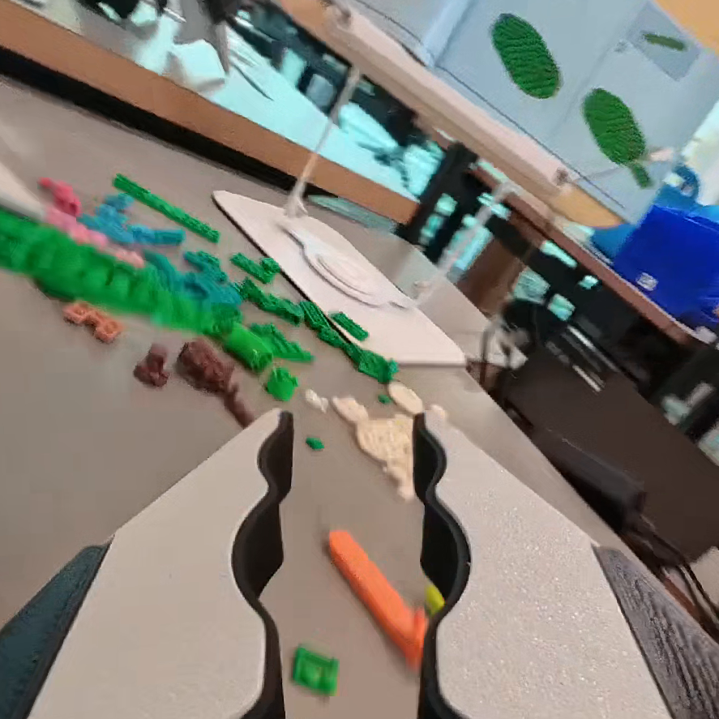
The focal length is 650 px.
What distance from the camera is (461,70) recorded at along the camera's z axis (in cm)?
52.0

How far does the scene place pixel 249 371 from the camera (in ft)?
1.23

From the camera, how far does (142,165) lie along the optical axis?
553mm

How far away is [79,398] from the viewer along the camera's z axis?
0.27 metres

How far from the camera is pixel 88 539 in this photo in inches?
8.44

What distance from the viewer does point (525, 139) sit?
516mm

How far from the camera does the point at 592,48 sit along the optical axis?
52.6cm

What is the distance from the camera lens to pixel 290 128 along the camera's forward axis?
30.17 inches
